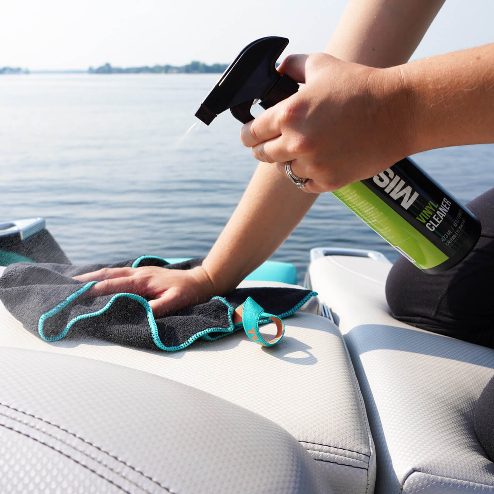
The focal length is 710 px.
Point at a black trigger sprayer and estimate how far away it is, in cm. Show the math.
Position in the image: (367, 198)
Endpoints: (229, 67), (466, 255)
Size in pixels = sqrt((466 - 229)^2 + (255 - 67)^2) = 303 px
Actual size ≈ 24.5 cm
Distance from the camera = focal length * actual size / size in pixels = 710 * 24.5 / 303 = 57.4 cm
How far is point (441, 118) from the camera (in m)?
0.486
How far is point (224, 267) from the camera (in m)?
0.702
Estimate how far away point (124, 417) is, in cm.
39.5
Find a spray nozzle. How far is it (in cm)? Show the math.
Position in the image: (250, 82)
Endpoints: (202, 121), (287, 44)
Size in pixels = sqrt((287 - 202)^2 + (121 - 44)^2) = 115 px
Actual size ≈ 8.6 cm
Distance from the camera = focal length * actual size / size in pixels = 710 * 8.6 / 115 = 53.1 cm
